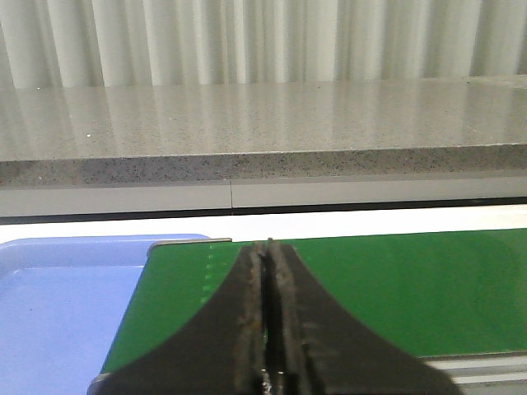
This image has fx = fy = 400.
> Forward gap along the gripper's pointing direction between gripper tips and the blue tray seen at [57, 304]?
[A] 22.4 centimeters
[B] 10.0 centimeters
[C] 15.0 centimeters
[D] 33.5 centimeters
A
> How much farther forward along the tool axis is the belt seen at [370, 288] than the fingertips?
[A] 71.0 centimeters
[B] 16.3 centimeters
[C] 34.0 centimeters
B
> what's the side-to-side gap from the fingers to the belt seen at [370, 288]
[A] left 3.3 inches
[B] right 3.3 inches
B
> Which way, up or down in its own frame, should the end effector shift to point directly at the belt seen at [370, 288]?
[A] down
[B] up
A
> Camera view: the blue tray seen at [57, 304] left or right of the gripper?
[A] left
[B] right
A
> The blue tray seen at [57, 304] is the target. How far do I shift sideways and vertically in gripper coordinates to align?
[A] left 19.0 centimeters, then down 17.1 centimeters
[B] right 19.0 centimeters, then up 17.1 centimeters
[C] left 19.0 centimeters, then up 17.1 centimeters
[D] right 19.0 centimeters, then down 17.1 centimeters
A
